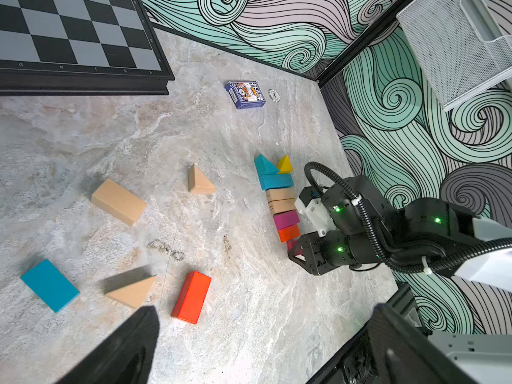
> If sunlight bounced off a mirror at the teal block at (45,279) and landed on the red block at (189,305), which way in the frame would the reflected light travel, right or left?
right
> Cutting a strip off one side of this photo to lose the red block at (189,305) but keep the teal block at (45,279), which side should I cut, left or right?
right
